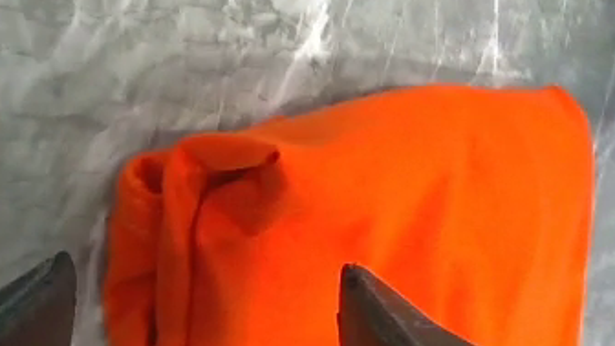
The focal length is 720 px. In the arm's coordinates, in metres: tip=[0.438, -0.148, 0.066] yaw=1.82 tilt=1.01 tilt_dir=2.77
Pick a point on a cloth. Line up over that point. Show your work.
Cloth: at (453, 189)
Going straight down, the gripper lands at: (84, 243)
Error right in the picture ~ 0.112 m
Error up in the picture ~ 0.010 m
Picture right, in the arm's axes = (cos(yaw), sin(yaw)) = (cos(1.82), sin(1.82)) = (-0.247, 0.969)
Picture up, in the arm's axes = (-sin(yaw), cos(yaw)) = (-0.969, -0.247)
Move = error right * picture right + error up * picture up = 0.112 * (-0.247, 0.969) + 0.010 * (-0.969, -0.247) = (-0.037, 0.106) m
Goal = tip + move = (0.438, -0.148) + (-0.037, 0.106) = (0.401, -0.042) m
Distance to move = sqrt((-0.037)**2 + 0.106**2) = 0.112 m
Lined up before the move (within 0.02 m)? 0.112 >= 0.02, so no
